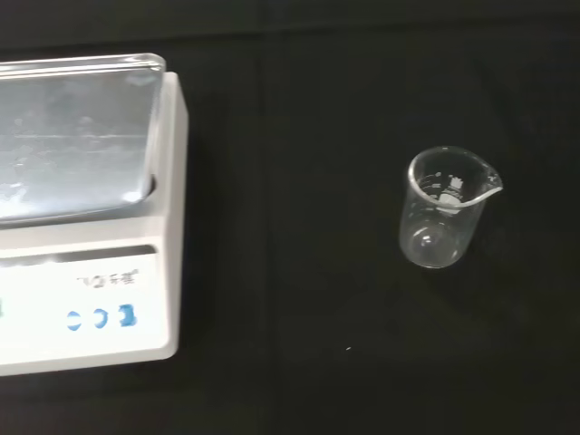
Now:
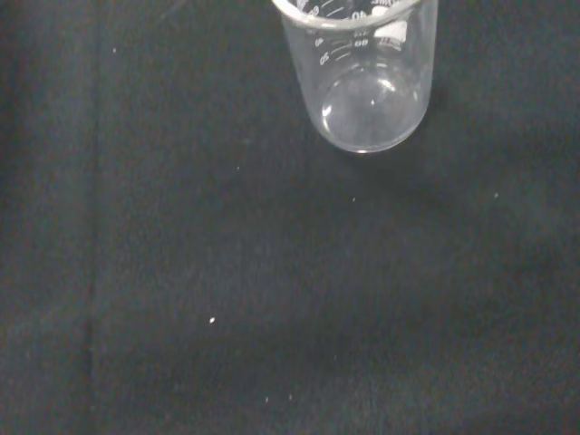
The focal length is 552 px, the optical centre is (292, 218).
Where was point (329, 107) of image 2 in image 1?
[409, 239]
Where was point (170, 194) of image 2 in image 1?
[313, 271]
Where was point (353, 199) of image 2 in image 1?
[418, 287]
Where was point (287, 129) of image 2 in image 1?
[380, 245]
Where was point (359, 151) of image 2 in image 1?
[420, 265]
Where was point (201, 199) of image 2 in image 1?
[332, 276]
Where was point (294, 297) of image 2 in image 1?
[388, 334]
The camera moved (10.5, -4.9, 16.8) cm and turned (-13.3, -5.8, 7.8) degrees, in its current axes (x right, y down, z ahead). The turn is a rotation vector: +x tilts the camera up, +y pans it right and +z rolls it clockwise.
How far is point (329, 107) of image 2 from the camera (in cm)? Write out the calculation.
Match in image 1: (409, 239)
Lens distortion: small
Without the rotation = (409, 239) rotated by (13.3, 5.8, -7.8) degrees = (465, 87)
Disparity in x = 465 - 329 = 136 px
Pixels from centre = 465 - 292 = 173 px
Depth = (focal length × move right - pixels from centre × move ahead) / disparity = (552 × 10.5 - 173 × 16.8) / 136 = (5796 - 2906.4) / 136 = 2889.6 / 136 = 21.2 cm
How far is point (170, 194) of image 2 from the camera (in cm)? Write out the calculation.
Match in image 1: (313, 271)
Lens distortion: small
Without the rotation = (313, 271) rotated by (13.3, 5.8, -7.8) degrees = (368, 135)
Disparity in x = 368 - 170 = 198 px
Pixels from centre = 368 - 292 = 76 px
Depth = (focal length × move right - pixels from centre × move ahead) / disparity = (552 × 10.5 - 76 × 16.8) / 198 = (5796 - 1276.8) / 198 = 4519.2 / 198 = 22.8 cm
